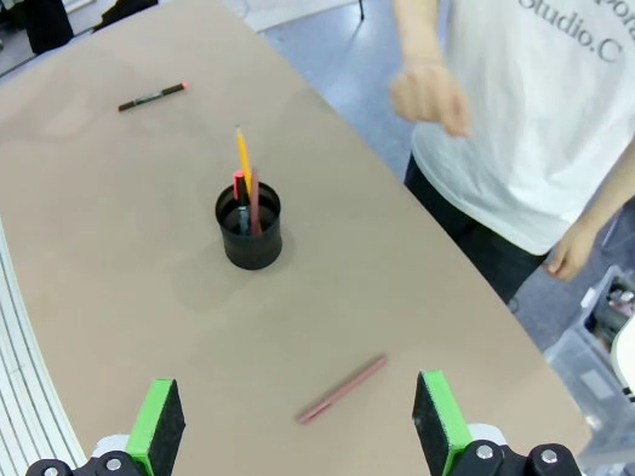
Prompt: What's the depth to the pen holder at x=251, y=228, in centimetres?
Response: Around 58.1 cm.

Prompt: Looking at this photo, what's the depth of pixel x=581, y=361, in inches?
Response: Around 54.5 in.

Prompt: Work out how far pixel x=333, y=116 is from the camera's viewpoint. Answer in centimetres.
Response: Around 74.4 cm.

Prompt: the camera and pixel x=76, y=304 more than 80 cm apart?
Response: No.

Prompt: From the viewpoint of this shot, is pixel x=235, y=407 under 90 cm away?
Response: Yes.

